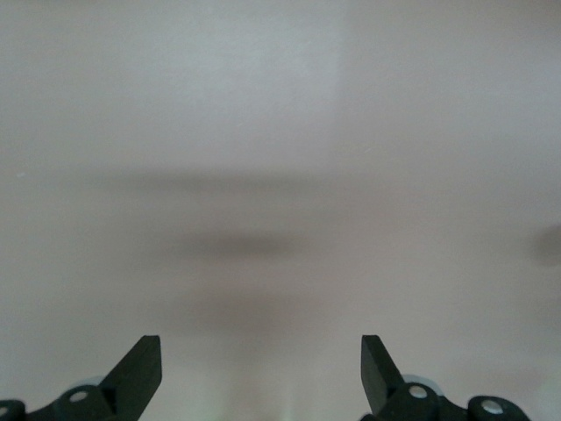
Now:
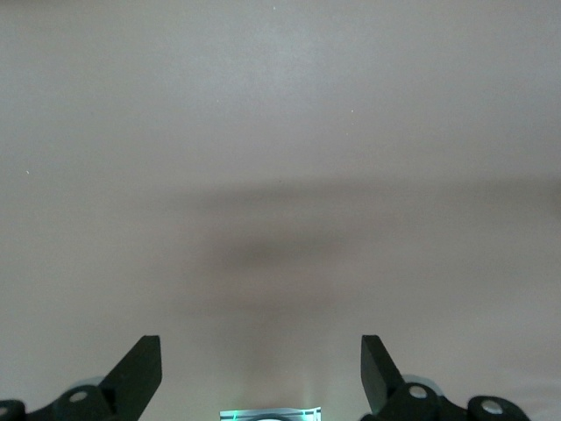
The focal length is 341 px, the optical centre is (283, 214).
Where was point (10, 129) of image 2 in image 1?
[9, 127]
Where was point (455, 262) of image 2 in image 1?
[442, 294]
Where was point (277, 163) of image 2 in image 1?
[291, 190]
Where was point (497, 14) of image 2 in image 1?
[506, 76]
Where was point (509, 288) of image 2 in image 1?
[485, 320]
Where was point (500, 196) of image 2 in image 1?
[488, 237]
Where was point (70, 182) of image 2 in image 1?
[71, 190]
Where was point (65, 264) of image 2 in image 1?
[53, 274]
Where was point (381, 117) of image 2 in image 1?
[395, 156]
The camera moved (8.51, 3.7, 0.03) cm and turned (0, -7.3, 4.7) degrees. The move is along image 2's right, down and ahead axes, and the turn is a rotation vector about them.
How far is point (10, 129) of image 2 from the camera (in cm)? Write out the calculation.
In image 1: (9, 127)
Lens distortion: small
Without the rotation = (9, 127) rotated by (0, 7.3, -4.7) degrees = (69, 154)
Parallax in x = 69 - 10 = 59 px
Pixels from centre = 69 - 283 = -214 px
Depth = (focal length · move right - pixels from centre · move ahead) / parallax = (341 · 8.51 - (-214) · 0.03) / 59 = (2901.91 - (-6.42)) / 59 = 2908.33 / 59 = 49.3 cm
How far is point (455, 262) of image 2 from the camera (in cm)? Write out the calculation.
In image 1: (442, 294)
Lens distortion: small
Without the rotation = (442, 294) rotated by (0, 7.3, -4.7) degrees = (505, 284)
Parallax in x = 505 - 455 = 50 px
Pixels from centre = 505 - 283 = 222 px
Depth = (focal length · move right - pixels from centre · move ahead) / parallax = (341 · 8.51 - 222 · 0.03) / 50 = (2901.91 - 6.66) / 50 = 2895.25 / 50 = 57.9 cm
